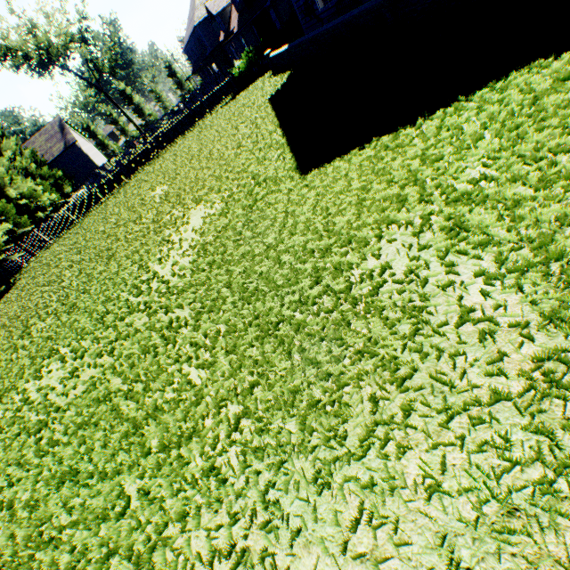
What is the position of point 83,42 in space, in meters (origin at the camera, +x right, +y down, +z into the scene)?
(-31.23, -37.58, 44.12)

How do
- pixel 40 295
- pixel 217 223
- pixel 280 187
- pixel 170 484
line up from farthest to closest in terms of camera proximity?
1. pixel 40 295
2. pixel 217 223
3. pixel 280 187
4. pixel 170 484

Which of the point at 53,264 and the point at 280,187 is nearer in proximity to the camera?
the point at 280,187

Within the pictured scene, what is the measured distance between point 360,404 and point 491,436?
0.76 metres

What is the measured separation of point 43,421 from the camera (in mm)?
4293

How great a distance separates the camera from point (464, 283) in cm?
214

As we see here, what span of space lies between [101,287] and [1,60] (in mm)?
54288

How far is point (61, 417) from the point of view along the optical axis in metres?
3.96

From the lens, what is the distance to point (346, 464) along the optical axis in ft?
5.92

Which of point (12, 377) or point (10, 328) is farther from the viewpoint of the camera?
point (10, 328)

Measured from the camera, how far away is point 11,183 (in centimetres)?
2762

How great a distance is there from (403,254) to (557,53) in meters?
3.34

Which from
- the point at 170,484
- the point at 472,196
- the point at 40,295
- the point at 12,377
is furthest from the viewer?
the point at 40,295

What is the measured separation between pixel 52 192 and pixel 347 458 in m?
38.9

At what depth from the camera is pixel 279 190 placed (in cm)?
510

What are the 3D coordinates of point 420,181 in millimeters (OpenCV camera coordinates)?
(1521, -1162, 3191)

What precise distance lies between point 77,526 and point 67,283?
9.08 meters

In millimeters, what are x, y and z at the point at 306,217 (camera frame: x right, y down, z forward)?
(306, -942, 3994)

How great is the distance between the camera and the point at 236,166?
7.64m

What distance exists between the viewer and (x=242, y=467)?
2.16 metres

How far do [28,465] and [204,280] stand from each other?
324 cm

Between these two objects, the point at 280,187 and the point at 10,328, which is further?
the point at 10,328

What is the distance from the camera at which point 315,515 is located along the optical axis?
5.70ft
